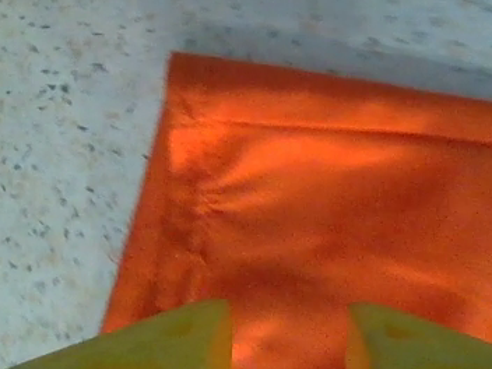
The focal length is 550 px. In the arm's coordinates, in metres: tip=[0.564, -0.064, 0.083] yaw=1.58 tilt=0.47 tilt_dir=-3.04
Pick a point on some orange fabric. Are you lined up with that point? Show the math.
Orange fabric: pixel (305, 194)
Spot straight below the gripper: (299, 249)
Offset right in the image ≈ 0.001 m
Offset up in the image ≈ 0.016 m
Image right, in the arm's axes = (cos(yaw), sin(yaw)) = (cos(1.58), sin(1.58)) = (-0.009, 1.000)
Image up, in the arm's axes = (-sin(yaw), cos(yaw)) = (-1.000, -0.009)
Move = offset right · image right + offset up · image up = 0.001 · (-0.009, 1.000) + 0.016 · (-1.000, -0.009) = (-0.016, 0.001) m
Target = tip + move = (0.564, -0.064) + (-0.016, 0.001) = (0.548, -0.063) m
Distance to move = √((-0.016)² + 0.001²) = 0.016 m
Lined up (within 0.02 m)? 0.016 < 0.02, so yes
